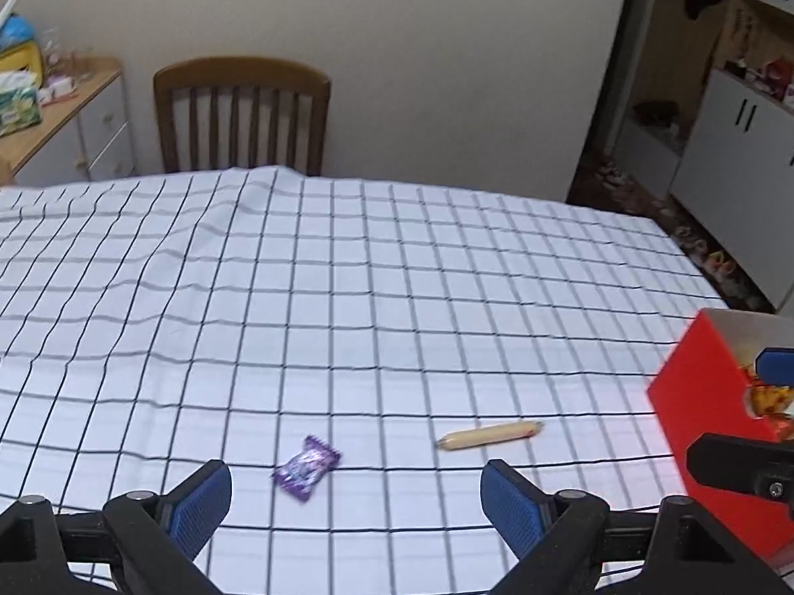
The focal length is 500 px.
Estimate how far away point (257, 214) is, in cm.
53.4
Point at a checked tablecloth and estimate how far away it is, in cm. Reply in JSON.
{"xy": [362, 280], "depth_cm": 46.8}
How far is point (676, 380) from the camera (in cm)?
35.8
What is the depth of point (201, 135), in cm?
111.3
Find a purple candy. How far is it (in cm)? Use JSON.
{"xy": [306, 466], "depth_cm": 31.5}
